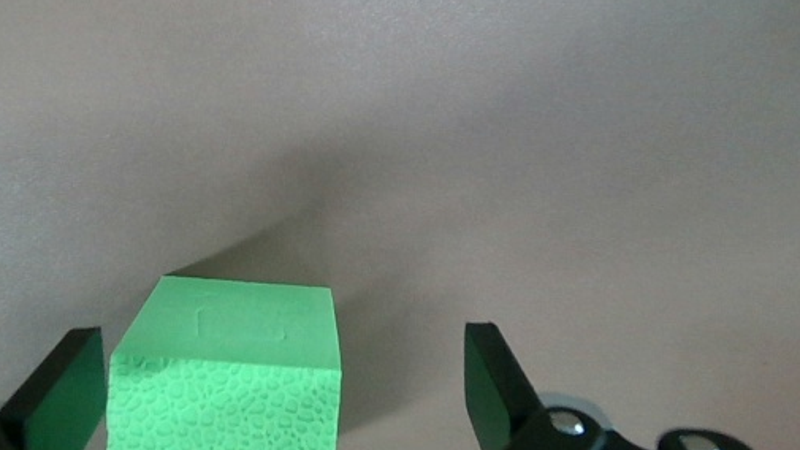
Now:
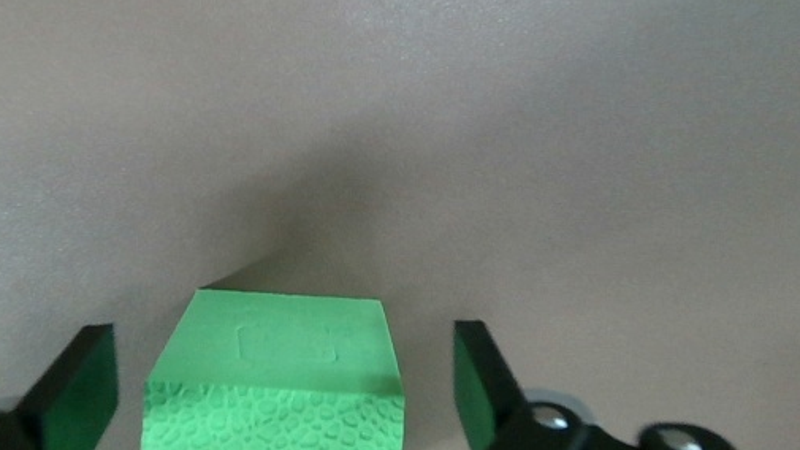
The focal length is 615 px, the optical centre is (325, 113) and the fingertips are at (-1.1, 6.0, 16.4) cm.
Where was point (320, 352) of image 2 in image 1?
[271, 332]
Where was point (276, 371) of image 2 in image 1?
[229, 347]
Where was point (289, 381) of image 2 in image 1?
[240, 356]
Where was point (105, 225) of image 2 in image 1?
[77, 216]
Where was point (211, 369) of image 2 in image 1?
[171, 346]
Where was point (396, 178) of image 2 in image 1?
[347, 177]
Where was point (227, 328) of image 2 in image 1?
[188, 310]
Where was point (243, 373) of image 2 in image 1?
[199, 349]
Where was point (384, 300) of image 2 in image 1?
[333, 287]
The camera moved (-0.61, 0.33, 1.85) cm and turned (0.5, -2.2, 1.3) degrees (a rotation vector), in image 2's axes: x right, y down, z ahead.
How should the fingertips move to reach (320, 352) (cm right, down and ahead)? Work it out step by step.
In image 1: (271, 332)
Lens distortion: small
With the camera's turn undone = (271, 332) rotated by (-0.5, 2.2, -1.3) degrees = (300, 338)
Parallax in x = 300 - 320 = -20 px
Pixels from centre = 300 - 325 = -25 px
Depth = (focal length * move right - pixels from centre * move ahead) / parallax = (615 * (-0.61) - (-25) * 1.85) / (-20) = (-375.15 - (-46.25)) / (-20) = -328.9 / (-20) = 16.4 cm
Right of the camera = (x - centre x) * depth / focal length = (320 - 325) * 16.4 / 615 = -0.1 cm
Down from the camera = (y - centre y) * depth / focal length = (352 - 113) * 16.4 / 615 = 6.4 cm
From the fingertips = (right, down, depth) - fingertips = (-0.1, 6.4, 16.4) - (-1.1, 6.0, 16.4) = (1.0, 0.4, 0.0) cm
Between the fingers? yes
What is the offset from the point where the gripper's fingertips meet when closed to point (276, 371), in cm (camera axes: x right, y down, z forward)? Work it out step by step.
In image 1: (229, 347)
Lens distortion: small
With the camera's turn undone = (229, 347) rotated by (-0.5, 2.2, -1.3) degrees = (258, 354)
Parallax in x = 258 - 276 = -18 px
Pixels from centre = 258 - 325 = -67 px
Depth = (focal length * move right - pixels from centre * move ahead) / parallax = (615 * (-0.61) - (-67) * 1.85) / (-18) = (-375.15 - (-123.95)) / (-18) = -251.2 / (-18) = 14.0 cm
Right of the camera = (x - centre x) * depth / focal length = (276 - 325) * 14.0 / 615 = -1.1 cm
Down from the camera = (y - centre y) * depth / focal length = (371 - 113) * 14.0 / 615 = 5.9 cm
From the fingertips = (right, down, depth) - fingertips = (-1.1, 5.9, 14.0) - (-1.1, 6.0, 16.4) = (0.0, -0.1, -2.4) cm
Between the fingers? yes
